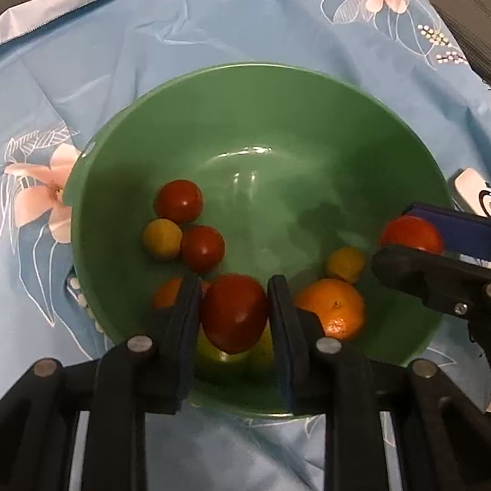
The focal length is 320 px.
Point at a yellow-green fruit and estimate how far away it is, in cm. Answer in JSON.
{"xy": [160, 236], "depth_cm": 19.4}
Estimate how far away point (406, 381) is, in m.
0.062
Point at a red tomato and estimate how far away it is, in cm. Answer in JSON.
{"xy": [232, 311], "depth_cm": 10.5}
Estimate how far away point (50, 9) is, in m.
0.320
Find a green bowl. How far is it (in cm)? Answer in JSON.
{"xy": [302, 167], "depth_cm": 24.2}
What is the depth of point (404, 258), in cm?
9.8
